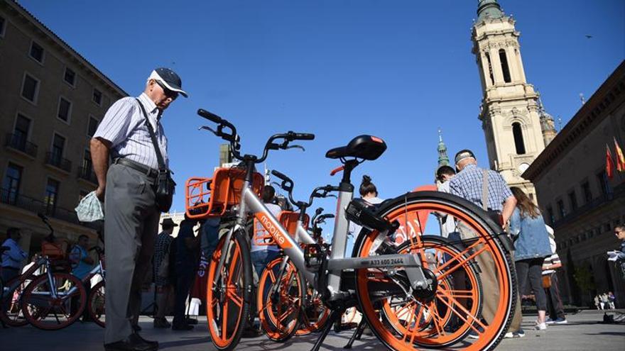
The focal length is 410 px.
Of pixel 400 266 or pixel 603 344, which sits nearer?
pixel 400 266

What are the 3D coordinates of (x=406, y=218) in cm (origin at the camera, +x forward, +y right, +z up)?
(225, 52, -24)

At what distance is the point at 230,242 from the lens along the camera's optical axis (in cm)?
315

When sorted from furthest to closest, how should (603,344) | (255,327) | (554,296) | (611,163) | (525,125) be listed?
1. (525,125)
2. (611,163)
3. (554,296)
4. (255,327)
5. (603,344)

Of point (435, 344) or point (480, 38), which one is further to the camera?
point (480, 38)

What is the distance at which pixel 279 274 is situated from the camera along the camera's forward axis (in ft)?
13.1

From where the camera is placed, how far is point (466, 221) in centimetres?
217

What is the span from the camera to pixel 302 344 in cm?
351

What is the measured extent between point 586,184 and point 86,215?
4114 cm

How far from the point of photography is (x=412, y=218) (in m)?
2.34

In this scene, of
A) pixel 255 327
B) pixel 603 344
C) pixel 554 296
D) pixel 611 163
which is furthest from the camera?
pixel 611 163

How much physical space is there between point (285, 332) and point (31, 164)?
88.4ft

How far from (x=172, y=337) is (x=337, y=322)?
2376 millimetres

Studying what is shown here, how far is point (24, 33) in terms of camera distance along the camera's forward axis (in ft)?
81.5

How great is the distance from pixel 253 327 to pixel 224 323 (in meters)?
1.70

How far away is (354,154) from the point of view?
2455 millimetres

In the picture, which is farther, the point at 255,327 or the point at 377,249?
the point at 255,327

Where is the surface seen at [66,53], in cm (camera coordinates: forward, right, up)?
(2789, -1688, 838)

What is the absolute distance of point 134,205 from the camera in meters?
2.80

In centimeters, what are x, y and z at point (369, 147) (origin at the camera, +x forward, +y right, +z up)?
(243, 34, 17)

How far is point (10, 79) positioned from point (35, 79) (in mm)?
1895

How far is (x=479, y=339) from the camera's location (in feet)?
6.61

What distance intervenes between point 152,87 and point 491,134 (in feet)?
185
